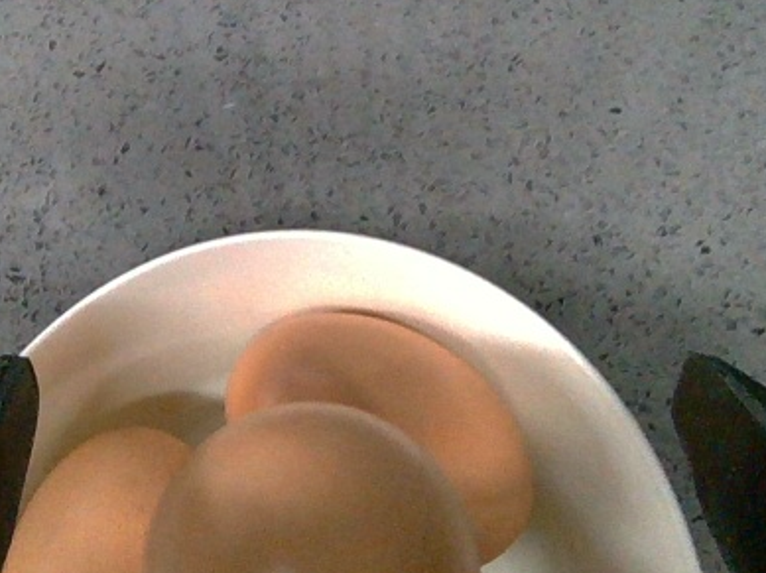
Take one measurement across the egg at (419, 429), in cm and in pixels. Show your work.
Actual span ≈ 5.3 cm
Edge pixels: (255, 337), (532, 492)
Span in pixels = sqrt((532 - 255)^2 + (492 - 337)^2) = 317 px
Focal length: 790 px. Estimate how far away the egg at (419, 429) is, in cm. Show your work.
Depth = focal length * actual span / span in pixels = 790 * 5.3 / 317 = 13.2 cm
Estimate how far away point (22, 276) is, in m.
0.194
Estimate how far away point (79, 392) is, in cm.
13.7
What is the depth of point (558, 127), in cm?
20.1
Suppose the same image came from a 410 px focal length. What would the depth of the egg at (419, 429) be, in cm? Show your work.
Depth = focal length * actual span / span in pixels = 410 * 5.3 / 317 = 6.9 cm
